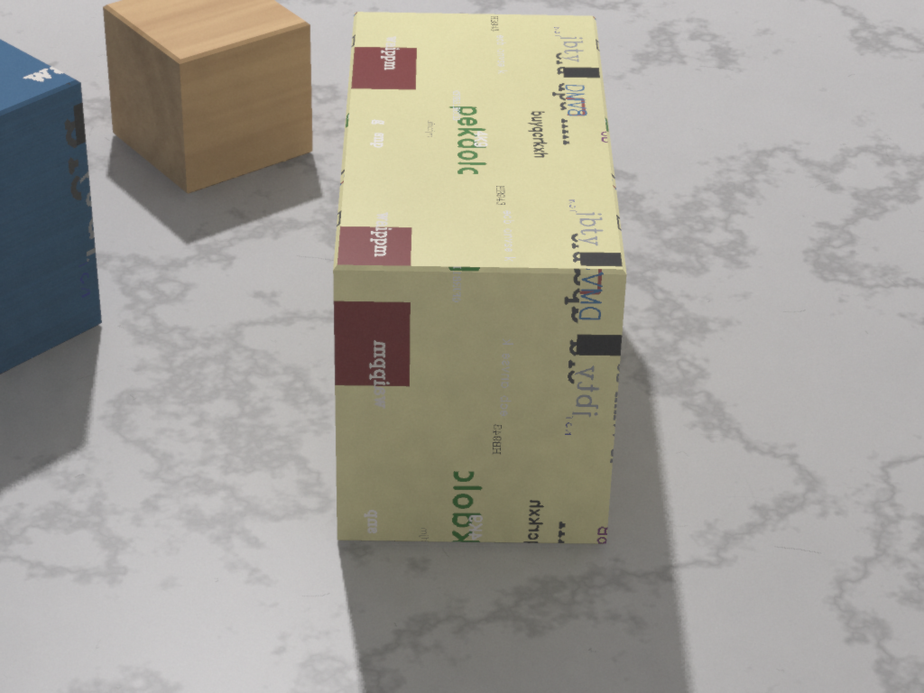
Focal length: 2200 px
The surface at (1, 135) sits 51 centimeters from the camera.
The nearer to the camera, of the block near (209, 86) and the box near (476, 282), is the box.
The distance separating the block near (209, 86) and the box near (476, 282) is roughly 17 centimeters.
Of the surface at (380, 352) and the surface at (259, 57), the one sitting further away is the surface at (259, 57).
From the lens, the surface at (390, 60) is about 53 centimeters away.
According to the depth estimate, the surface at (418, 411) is 47 centimeters from the camera.
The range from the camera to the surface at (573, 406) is 47 centimeters.
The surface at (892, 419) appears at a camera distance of 53 centimeters.
